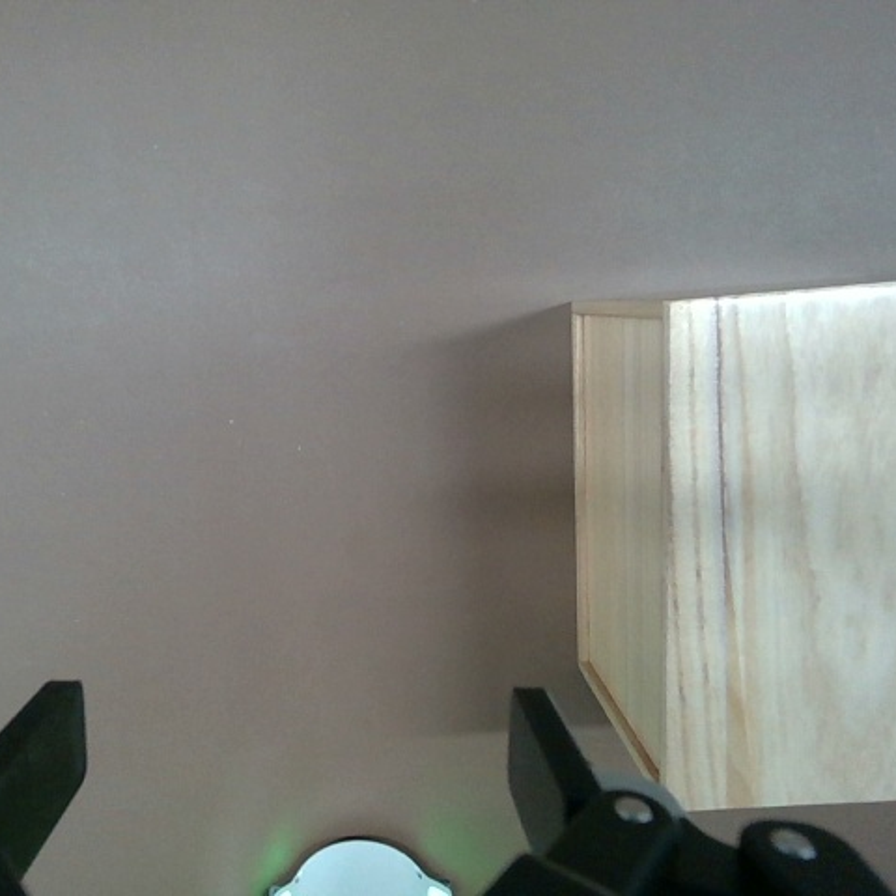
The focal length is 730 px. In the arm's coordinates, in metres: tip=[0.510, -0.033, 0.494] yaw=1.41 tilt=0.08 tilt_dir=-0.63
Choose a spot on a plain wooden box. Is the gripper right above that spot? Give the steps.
Plain wooden box: pixel (755, 430)
Going straight down, the gripper lands at: (352, 436)
Gap right in the image ≈ 0.249 m
Gap up in the image ≈ 0.029 m
Image right, in the arm's axes = (cos(yaw), sin(yaw)) = (cos(1.41), sin(1.41)) = (0.160, 0.987)
Image up, in the arm's axes = (-sin(yaw), cos(yaw)) = (-0.987, 0.160)
Move = gap right * image right + gap up * image up = 0.249 * (0.160, 0.987) + 0.029 * (-0.987, 0.160) = (0.011, 0.250) m
Goal = tip + move = (0.510, -0.033) + (0.011, 0.250) = (0.521, 0.217) m
Distance to move = sqrt(0.011^2 + 0.250^2) = 0.250 m
Lined up (within 0.02 m)? 0.250 >= 0.02, so no
